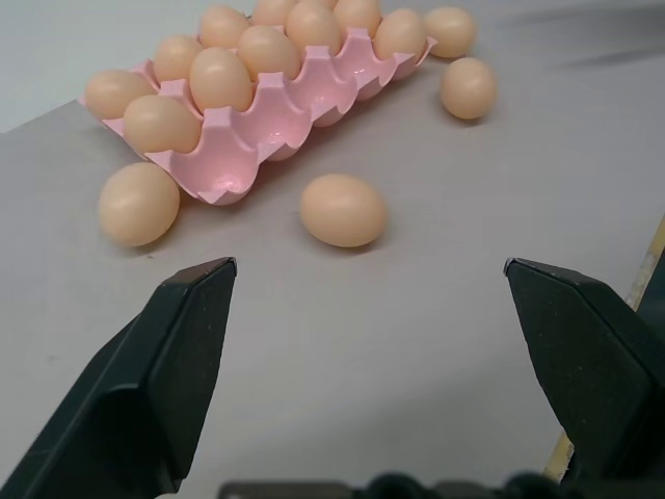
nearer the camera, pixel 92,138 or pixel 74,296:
pixel 74,296
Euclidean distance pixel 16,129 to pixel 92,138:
5.9 cm
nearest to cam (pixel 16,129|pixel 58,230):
pixel 58,230
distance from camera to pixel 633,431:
6.2 cm
